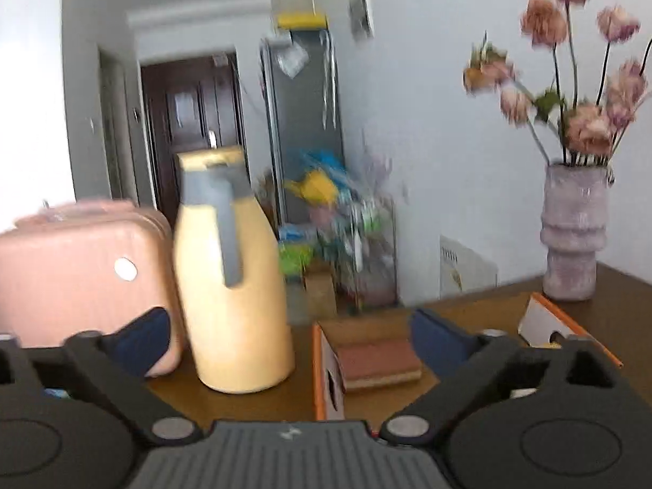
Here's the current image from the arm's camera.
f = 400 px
Query: is the yellow jug at (228, 271) over 9 inches wide
a) No
b) Yes
Result: a)
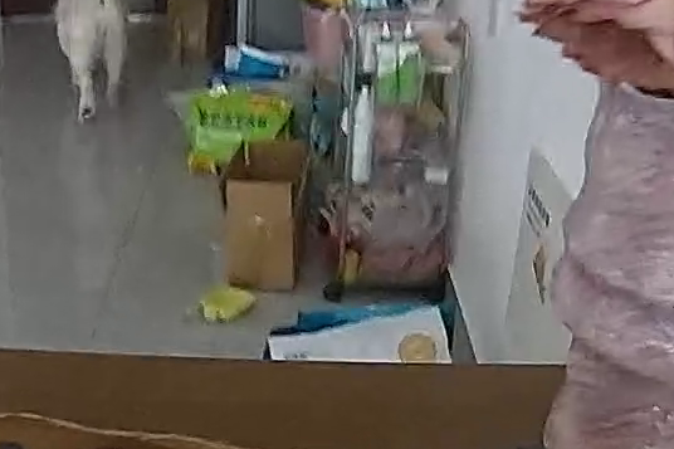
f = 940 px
Query: is the box at (267, 175) over 13 inches wide
a) Yes
b) No
Result: b)
